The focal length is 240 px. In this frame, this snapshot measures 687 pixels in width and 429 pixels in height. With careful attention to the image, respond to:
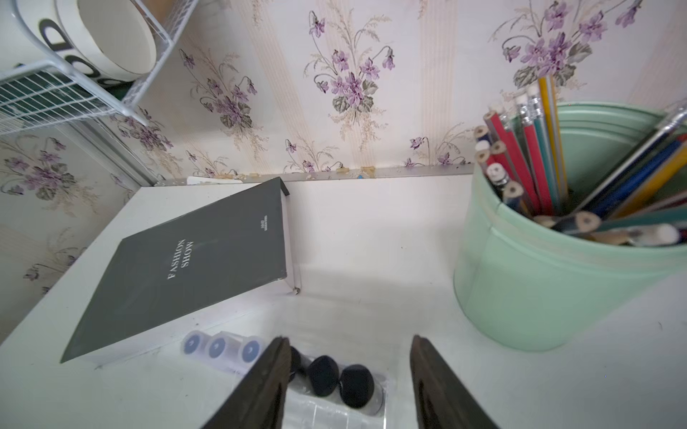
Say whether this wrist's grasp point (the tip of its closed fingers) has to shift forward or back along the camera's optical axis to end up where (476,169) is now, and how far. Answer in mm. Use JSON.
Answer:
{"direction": "forward", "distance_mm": 50}

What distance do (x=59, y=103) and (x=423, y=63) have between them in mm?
364

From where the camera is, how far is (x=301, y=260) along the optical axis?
12.63 inches

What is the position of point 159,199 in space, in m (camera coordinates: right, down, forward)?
(-0.387, -0.027, 0.499)

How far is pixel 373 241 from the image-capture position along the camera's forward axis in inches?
12.32

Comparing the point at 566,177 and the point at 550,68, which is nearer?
the point at 566,177

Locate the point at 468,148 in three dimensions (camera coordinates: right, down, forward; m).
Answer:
(0.187, -0.092, 0.367)

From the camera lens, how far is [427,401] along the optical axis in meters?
0.079

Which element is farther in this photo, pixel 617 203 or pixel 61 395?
pixel 61 395

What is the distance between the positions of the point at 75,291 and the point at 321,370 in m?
0.495

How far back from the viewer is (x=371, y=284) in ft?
0.914

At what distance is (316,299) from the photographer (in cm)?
28.3

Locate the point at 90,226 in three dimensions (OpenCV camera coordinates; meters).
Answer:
(-0.530, 0.027, 0.498)

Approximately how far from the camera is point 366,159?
41.8 centimetres

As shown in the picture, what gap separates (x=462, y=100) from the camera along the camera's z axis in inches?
12.70

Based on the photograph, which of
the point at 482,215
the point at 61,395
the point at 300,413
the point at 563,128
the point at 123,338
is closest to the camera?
the point at 482,215

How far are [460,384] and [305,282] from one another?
9.70 inches

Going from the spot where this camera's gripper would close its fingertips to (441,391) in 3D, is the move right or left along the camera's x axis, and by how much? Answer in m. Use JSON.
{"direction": "right", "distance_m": 0.026}

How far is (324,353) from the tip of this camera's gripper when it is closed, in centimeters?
17.4

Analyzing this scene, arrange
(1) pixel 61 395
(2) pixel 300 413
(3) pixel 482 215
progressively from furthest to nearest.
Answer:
(1) pixel 61 395, (2) pixel 300 413, (3) pixel 482 215

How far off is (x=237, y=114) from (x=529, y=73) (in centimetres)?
42.4

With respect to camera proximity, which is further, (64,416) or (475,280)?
(64,416)

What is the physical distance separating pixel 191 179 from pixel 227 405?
22.70 inches

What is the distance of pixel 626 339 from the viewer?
197 mm

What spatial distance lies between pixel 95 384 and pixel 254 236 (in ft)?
0.801

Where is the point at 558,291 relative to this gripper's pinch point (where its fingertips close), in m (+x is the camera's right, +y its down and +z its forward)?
(0.116, -0.010, 0.037)

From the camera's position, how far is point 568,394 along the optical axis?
0.612 feet
